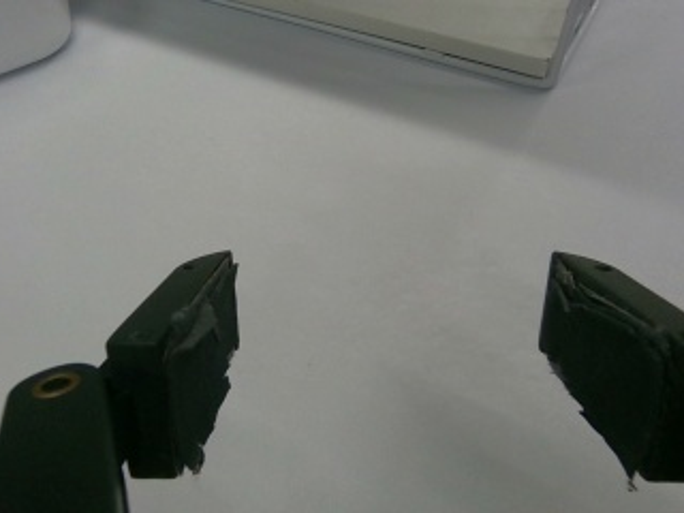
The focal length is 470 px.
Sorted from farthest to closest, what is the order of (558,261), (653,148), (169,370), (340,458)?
(653,148) → (340,458) → (558,261) → (169,370)

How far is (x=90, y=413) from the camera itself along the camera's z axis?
0.195 feet

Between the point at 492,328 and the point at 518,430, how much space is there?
3.4 cm

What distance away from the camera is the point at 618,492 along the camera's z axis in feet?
0.425

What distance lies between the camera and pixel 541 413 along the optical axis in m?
0.143

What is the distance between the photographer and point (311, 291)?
0.175 meters

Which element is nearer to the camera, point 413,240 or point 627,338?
point 627,338

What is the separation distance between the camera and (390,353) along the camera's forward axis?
15.9 centimetres

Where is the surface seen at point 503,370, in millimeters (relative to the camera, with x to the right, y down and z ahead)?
(53, 38, 151)

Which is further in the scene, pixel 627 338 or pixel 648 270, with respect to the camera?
pixel 648 270

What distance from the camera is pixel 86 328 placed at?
0.178m

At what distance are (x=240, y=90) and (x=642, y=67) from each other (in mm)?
198

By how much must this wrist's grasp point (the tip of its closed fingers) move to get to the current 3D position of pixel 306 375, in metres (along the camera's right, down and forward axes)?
(-0.023, 0.034, 0.046)

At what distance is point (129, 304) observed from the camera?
0.181 meters

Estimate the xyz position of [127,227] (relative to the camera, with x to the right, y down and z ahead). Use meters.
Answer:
(-0.093, -0.012, 0.202)

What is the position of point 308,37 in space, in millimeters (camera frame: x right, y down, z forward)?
(-18, -122, 259)

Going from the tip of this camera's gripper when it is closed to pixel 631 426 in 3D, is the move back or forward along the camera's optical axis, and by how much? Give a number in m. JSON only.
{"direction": "back", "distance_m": 0.041}

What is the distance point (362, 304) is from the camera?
0.170m

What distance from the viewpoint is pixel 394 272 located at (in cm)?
17.5

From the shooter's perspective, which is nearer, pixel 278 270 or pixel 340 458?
pixel 340 458

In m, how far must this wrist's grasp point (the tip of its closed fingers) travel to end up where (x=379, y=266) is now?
0.065

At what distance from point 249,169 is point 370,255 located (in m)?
0.073

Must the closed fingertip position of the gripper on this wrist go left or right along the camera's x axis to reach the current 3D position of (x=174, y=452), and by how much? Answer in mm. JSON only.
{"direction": "left", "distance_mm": 36}

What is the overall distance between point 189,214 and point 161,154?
0.042 metres

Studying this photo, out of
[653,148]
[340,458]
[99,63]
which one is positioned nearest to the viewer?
[340,458]

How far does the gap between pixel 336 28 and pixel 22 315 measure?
20.1 centimetres

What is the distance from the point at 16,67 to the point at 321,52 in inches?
6.92
